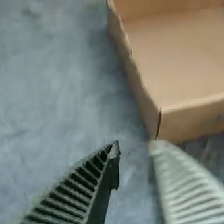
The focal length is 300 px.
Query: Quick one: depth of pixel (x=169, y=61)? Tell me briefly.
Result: The estimated depth of pixel (x=169, y=61) from the camera is 27.2 cm.
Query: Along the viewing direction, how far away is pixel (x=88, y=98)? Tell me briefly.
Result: Looking through the camera, pixel (x=88, y=98) is about 25.3 cm away.
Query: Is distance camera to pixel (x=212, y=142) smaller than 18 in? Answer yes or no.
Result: Yes.
